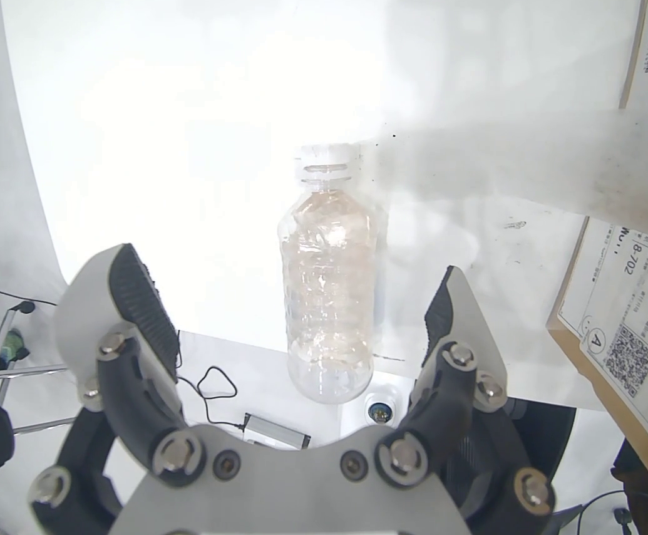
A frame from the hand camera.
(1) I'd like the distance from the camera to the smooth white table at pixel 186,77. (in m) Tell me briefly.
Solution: About 0.203 meters.
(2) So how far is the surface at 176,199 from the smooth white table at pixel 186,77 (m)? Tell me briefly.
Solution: Roughly 0.096 meters.
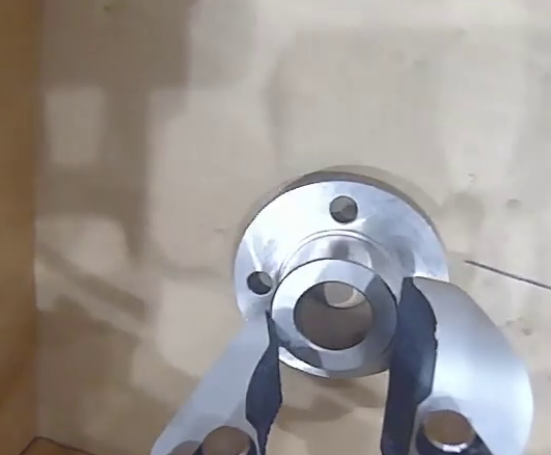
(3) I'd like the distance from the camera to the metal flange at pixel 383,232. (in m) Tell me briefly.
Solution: About 0.128 meters.
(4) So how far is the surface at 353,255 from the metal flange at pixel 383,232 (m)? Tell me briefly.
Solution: Roughly 0.010 meters.
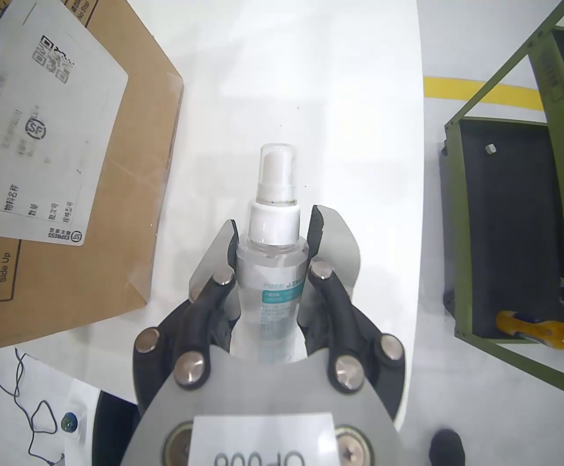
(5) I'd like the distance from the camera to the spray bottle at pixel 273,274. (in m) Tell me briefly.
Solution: About 0.097 meters.
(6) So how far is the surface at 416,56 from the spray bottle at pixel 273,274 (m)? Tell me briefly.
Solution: Roughly 0.241 meters.
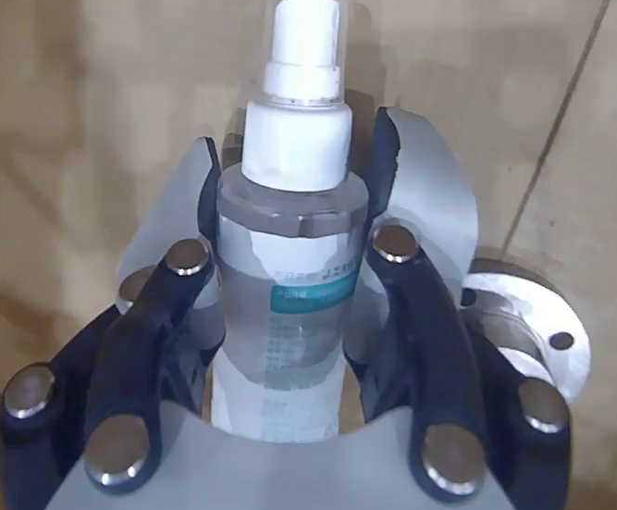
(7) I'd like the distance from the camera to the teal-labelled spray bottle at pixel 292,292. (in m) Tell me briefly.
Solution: About 0.104 meters.
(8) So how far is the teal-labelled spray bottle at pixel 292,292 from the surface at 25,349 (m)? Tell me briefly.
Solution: Roughly 0.145 meters.
